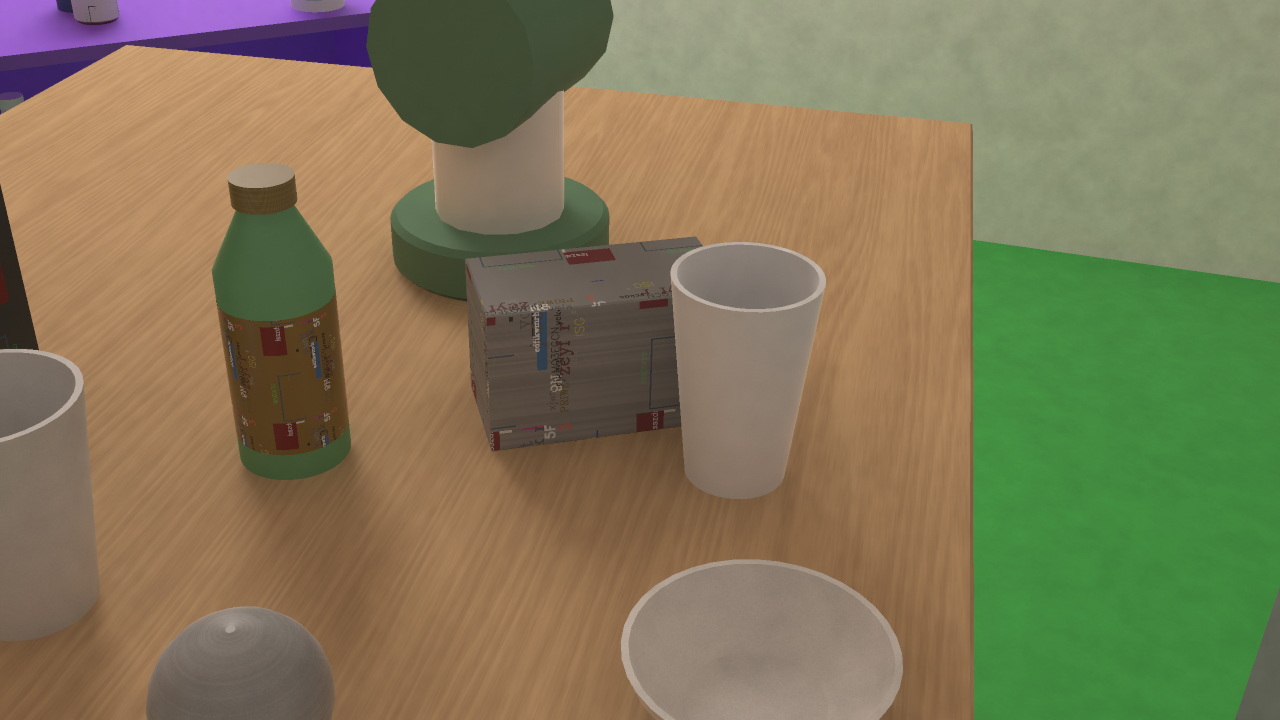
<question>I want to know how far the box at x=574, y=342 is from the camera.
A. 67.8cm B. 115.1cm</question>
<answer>A. 67.8cm</answer>
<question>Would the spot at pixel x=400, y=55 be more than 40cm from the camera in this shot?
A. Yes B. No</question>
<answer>A. Yes</answer>
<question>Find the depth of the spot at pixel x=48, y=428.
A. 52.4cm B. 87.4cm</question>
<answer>A. 52.4cm</answer>
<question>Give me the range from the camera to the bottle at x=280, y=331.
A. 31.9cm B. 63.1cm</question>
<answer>B. 63.1cm</answer>
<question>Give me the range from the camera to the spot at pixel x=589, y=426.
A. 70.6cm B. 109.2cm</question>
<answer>A. 70.6cm</answer>
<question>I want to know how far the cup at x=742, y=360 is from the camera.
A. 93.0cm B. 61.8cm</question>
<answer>B. 61.8cm</answer>
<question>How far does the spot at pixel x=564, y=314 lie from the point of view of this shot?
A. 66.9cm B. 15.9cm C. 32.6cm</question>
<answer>A. 66.9cm</answer>
